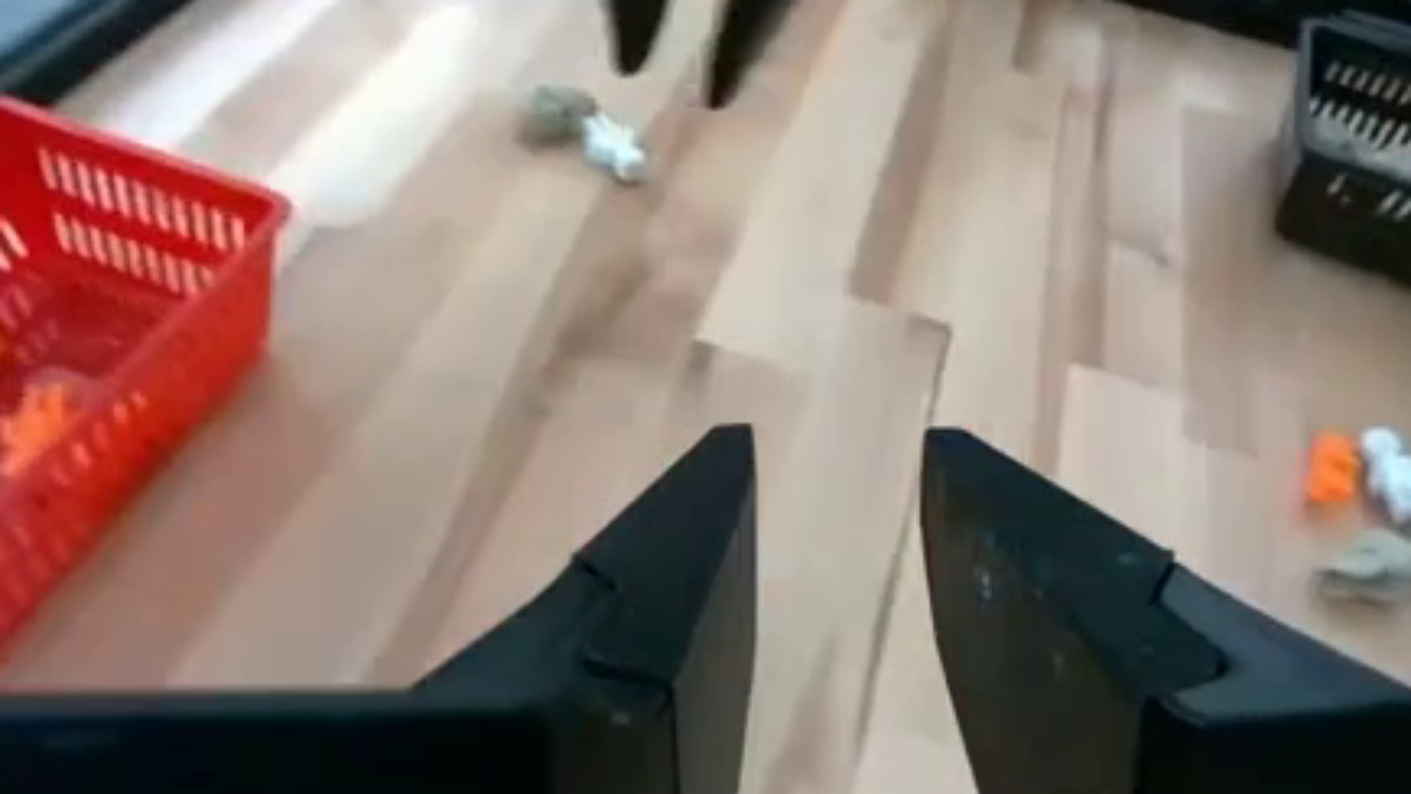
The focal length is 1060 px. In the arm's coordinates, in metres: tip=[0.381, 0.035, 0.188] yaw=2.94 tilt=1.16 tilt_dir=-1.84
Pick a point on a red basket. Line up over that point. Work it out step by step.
Red basket: pixel (27, 219)
Where the gripper would land: below the image
Error right in the image ~ -0.226 m
Error up in the image ~ 0.198 m
Image right, in the arm's axes = (cos(yaw), sin(yaw)) = (cos(2.94), sin(2.94)) = (-0.980, 0.200)
Image up, in the arm's axes = (-sin(yaw), cos(yaw)) = (-0.200, -0.980)
Move = error right * image right + error up * image up = -0.226 * (-0.980, 0.200) + 0.198 * (-0.200, -0.980) = (0.182, -0.239) m
Target = tip + move = (0.381, 0.035) + (0.182, -0.239) = (0.563, -0.204) m
Length of the move = sqrt(0.182**2 + (-0.239)**2) = 0.300 m
Lined up already (within 0.02 m)? 0.300 >= 0.02, so no
